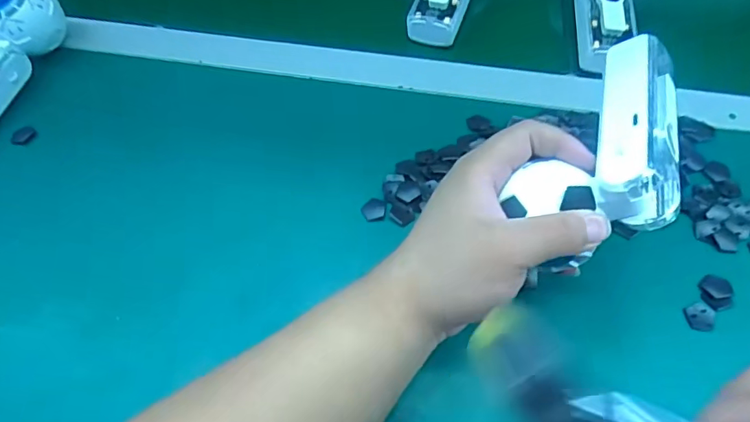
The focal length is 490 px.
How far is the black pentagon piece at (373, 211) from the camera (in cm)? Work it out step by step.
Opposite edges: (360, 209), (386, 209)
Physical span: about 2.0 cm
Apparent span = 386 - 360 = 26 px
Depth = focal length * physical span / apparent span = 490 * 2.0 / 26 = 37.7 cm
